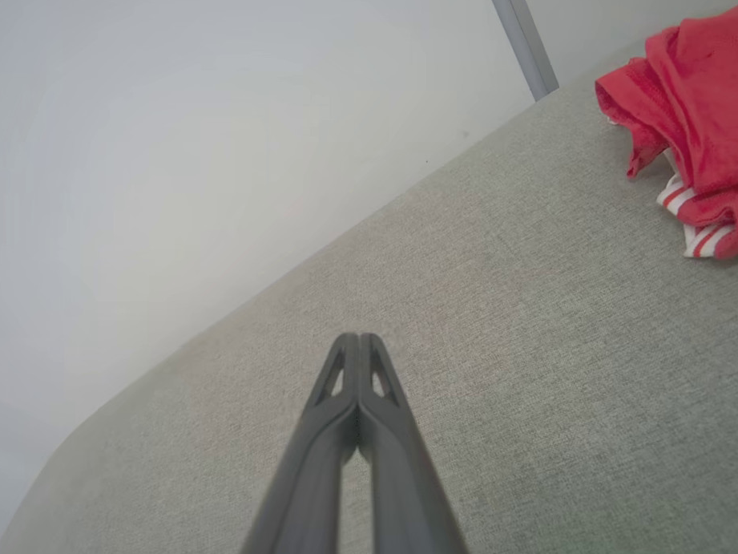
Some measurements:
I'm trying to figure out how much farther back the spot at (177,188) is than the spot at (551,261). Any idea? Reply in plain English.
31.0 centimeters, approximately.
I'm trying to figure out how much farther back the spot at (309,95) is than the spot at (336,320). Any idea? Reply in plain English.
21.4 centimeters, approximately.
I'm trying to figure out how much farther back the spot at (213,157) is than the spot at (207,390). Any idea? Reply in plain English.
16.9 centimeters, approximately.
